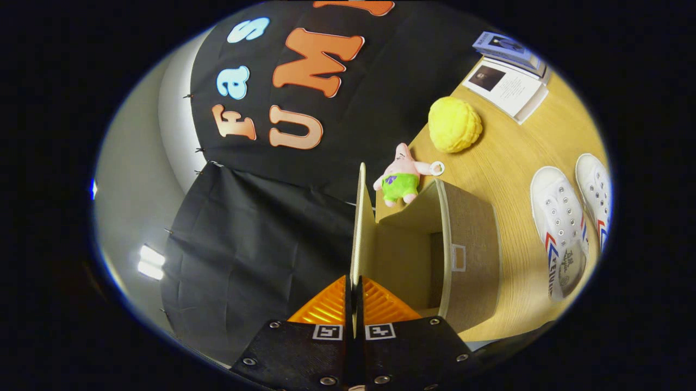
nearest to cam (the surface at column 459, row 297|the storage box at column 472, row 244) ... The surface at column 459, row 297
